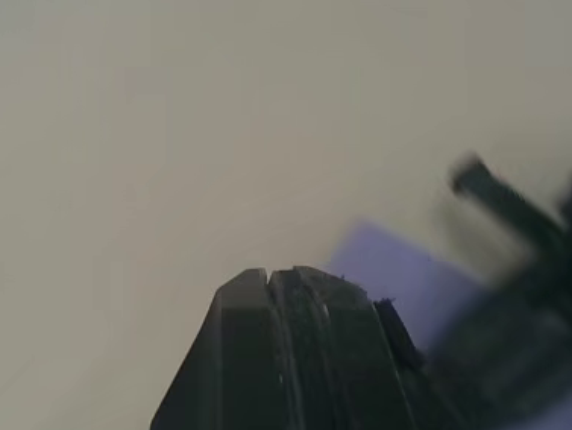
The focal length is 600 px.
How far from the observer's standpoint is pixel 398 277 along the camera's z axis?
0.198 metres

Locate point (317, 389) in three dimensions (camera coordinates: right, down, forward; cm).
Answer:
(0.3, 1.8, 6.3)

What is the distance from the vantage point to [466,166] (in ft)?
0.638

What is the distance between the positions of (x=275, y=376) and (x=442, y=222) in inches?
6.25

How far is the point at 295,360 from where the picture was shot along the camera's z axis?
2.58 inches

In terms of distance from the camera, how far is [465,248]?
0.668 feet

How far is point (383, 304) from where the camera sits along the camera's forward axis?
0.076 metres

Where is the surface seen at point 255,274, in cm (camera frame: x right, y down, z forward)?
(-0.4, 0.9, 8.7)

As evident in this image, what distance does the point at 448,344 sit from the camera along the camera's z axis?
151 millimetres

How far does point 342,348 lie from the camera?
0.066 metres

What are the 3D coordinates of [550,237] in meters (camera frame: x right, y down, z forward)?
(0.069, 0.006, 0.163)

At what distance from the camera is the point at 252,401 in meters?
0.060

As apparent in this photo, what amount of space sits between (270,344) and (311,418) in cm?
1.0

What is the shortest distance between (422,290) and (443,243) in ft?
0.069

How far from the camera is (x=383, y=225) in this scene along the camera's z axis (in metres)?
0.213

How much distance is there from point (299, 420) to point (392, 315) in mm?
20
